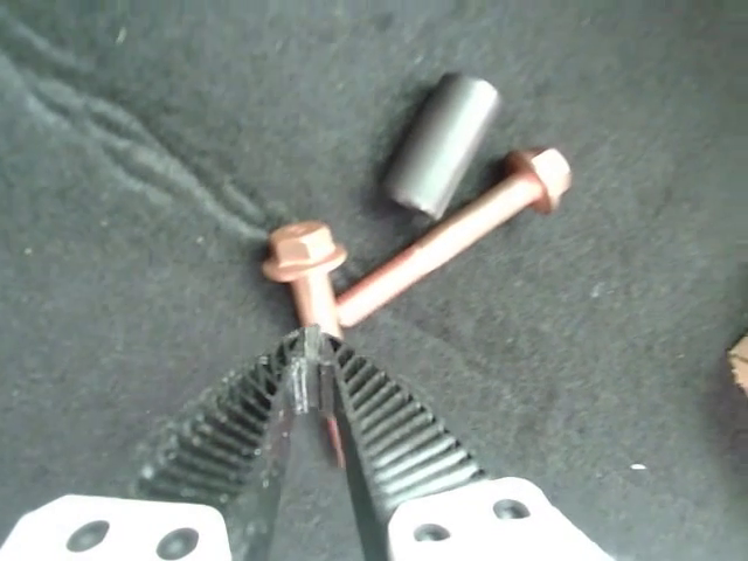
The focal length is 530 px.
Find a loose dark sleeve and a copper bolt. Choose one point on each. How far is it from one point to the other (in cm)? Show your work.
Loose dark sleeve: pixel (443, 145), depth ~ 13.3 cm
Copper bolt: pixel (306, 256), depth ~ 12.8 cm
Offset in the image plane ~ 4.4 cm
Depth offset = 13.3 - 12.8 = 0.5 cm
Straight-line distance = sqrt(offset in the image plane**2 + depth offset**2) = sqrt(4.4**2 + 0.5**2) = 4.4 cm
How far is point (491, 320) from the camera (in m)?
0.164
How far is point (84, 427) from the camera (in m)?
0.135
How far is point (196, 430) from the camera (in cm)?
9.1
